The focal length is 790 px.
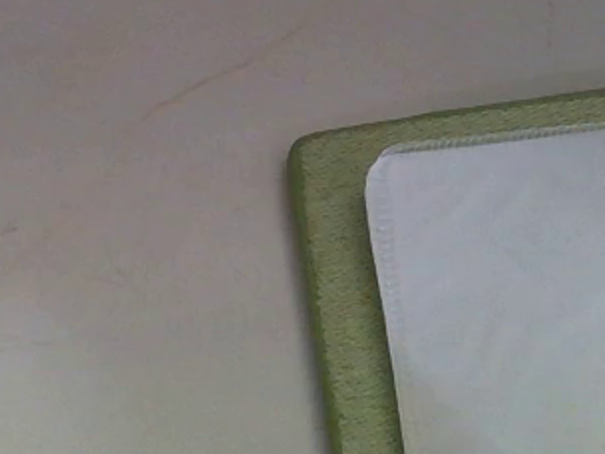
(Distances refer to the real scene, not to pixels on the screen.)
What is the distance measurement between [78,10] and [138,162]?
0.023 meters

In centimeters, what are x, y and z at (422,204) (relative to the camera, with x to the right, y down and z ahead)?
(1.6, -0.3, 11.0)

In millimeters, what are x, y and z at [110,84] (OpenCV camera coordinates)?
(-26, -19, 104)

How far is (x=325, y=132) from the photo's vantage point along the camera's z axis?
109 mm

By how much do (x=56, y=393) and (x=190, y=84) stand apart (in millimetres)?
45

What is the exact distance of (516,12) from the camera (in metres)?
0.118

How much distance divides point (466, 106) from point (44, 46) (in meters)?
0.059

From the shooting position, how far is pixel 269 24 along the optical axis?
0.110 m

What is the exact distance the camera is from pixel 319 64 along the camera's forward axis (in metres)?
0.110

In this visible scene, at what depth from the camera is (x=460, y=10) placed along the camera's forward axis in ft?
0.380

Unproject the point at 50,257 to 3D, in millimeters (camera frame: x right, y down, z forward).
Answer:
(-33, 4, 99)

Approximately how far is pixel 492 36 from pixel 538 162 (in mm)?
19

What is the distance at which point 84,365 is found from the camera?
9.8cm

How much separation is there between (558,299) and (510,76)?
0.032 meters

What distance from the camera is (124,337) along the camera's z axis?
99 millimetres

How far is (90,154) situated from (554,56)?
0.067m

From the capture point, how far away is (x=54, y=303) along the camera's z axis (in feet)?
0.322

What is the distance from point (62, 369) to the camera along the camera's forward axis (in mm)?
97
